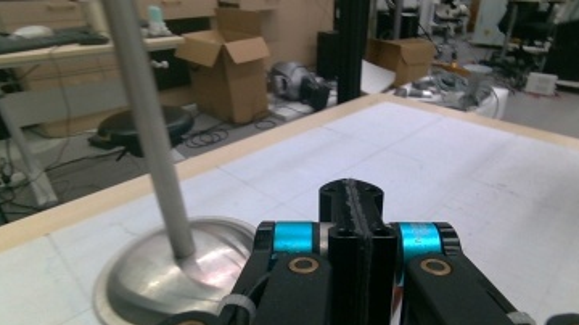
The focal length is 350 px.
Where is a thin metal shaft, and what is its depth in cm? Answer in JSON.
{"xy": [147, 97], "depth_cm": 22.0}
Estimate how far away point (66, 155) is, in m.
2.018
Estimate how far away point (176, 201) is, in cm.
26.7
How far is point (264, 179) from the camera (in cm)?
44.6
